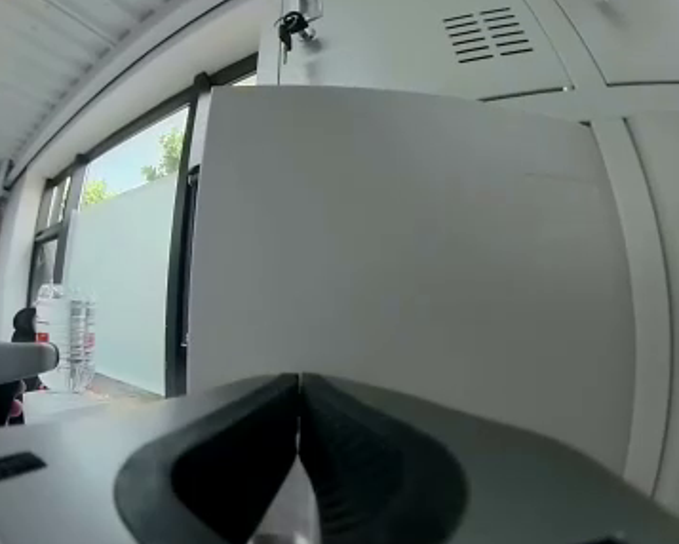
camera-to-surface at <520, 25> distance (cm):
18
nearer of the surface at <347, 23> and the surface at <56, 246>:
surface at <347, 23>
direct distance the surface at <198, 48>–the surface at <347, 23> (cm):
148
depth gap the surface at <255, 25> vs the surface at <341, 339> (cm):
94
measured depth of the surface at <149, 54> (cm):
114
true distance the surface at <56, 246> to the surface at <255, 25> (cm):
257
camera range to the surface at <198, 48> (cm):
113
